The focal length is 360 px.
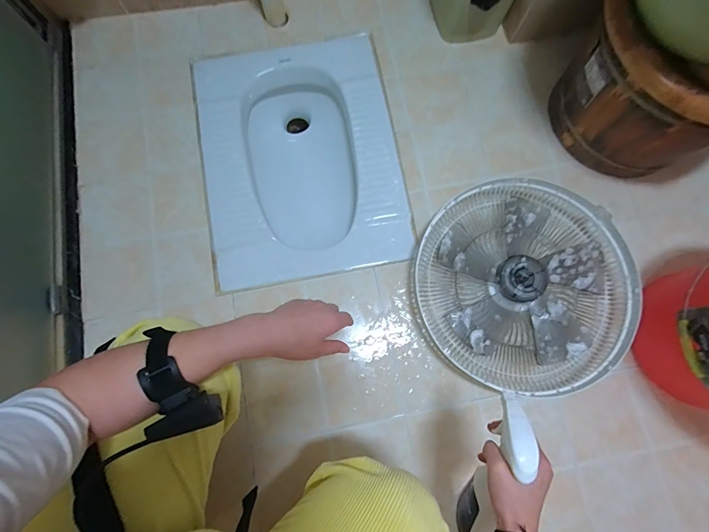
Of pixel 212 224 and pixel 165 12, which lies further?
pixel 165 12

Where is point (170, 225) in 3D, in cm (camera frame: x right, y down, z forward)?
(-41.1, -9.0, 79.9)

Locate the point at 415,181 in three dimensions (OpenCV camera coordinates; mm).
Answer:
(139, -193, 817)

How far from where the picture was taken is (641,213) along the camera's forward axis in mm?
802

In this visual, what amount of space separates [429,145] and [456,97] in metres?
0.154

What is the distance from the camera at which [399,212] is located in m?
0.812

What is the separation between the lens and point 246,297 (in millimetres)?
756

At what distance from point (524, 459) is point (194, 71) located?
3.422ft

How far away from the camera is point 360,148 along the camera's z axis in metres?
0.841

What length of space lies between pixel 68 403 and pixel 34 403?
2.7 cm

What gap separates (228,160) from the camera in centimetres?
84.1

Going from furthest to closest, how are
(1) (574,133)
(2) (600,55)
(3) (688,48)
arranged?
(1) (574,133)
(2) (600,55)
(3) (688,48)

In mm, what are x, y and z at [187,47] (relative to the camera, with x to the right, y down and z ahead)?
(-422, -552, 903)

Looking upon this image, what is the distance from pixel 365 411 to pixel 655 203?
79.5cm

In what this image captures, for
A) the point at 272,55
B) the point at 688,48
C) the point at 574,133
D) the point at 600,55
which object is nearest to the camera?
the point at 688,48

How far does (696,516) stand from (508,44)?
108.9 centimetres

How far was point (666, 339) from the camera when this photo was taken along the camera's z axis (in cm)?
72.7

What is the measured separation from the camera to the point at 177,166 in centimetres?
83.1

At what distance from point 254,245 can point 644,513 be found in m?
0.927

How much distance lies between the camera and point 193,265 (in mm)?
768

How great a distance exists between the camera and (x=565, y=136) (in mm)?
817

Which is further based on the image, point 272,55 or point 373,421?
point 272,55

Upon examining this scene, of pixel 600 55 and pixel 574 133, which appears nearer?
pixel 600 55
